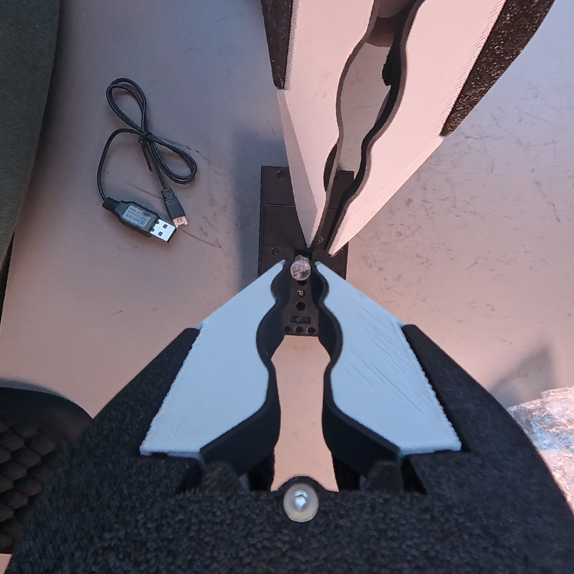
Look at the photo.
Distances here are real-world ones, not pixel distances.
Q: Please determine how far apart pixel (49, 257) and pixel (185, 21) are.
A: 18.2 cm
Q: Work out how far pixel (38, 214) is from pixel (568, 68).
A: 36.4 cm
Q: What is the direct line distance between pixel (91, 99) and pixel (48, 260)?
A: 11.3 cm
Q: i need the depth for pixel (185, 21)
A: 21.2 cm
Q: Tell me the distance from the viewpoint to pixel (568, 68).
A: 19.8 cm
